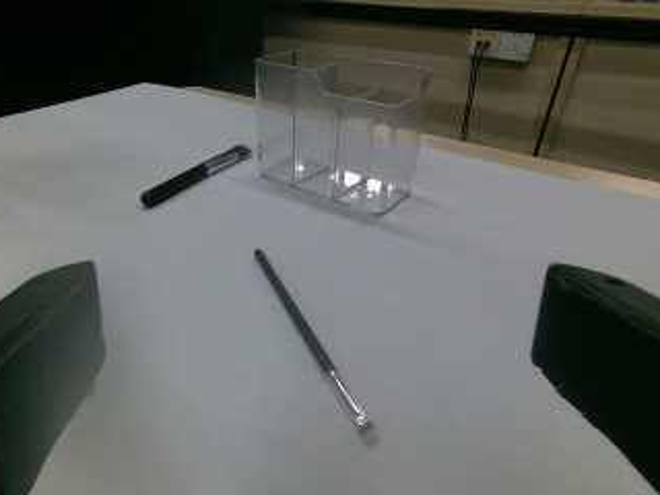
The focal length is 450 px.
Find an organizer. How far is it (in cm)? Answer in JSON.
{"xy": [341, 104], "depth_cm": 31.9}
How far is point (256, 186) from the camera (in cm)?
38.8
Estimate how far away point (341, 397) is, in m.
0.202
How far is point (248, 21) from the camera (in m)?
1.402
